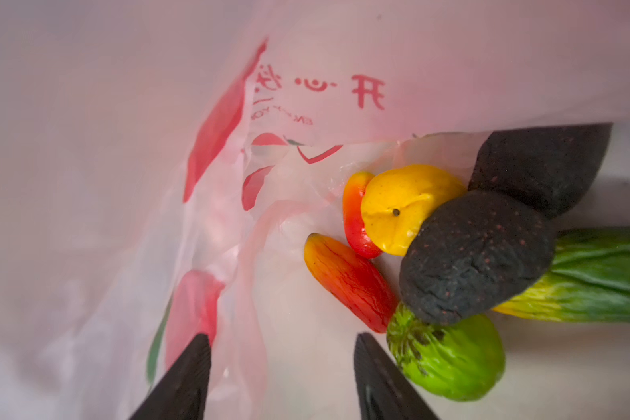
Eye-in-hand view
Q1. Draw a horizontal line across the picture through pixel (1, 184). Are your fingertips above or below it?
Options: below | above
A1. below

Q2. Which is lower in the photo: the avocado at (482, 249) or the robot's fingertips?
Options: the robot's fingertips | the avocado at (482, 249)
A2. the robot's fingertips

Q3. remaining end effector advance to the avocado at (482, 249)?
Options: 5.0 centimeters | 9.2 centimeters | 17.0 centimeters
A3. 5.0 centimeters

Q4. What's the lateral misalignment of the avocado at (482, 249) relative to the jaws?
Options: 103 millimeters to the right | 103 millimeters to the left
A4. 103 millimeters to the right

